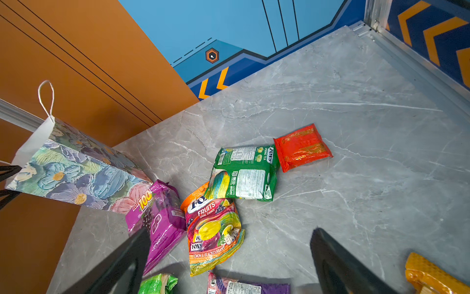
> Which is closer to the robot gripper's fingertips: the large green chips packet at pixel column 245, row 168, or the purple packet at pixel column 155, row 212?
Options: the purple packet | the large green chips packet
the large green chips packet
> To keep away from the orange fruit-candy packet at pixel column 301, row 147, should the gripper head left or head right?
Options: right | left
left
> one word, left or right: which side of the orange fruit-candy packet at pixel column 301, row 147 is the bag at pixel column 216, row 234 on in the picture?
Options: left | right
left
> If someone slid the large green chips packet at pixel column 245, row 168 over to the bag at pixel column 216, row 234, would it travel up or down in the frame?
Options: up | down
down
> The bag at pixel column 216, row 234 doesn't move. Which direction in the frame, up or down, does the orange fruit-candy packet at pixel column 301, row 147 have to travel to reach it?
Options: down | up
down
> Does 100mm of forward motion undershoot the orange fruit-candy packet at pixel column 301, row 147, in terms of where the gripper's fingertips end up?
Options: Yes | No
Yes
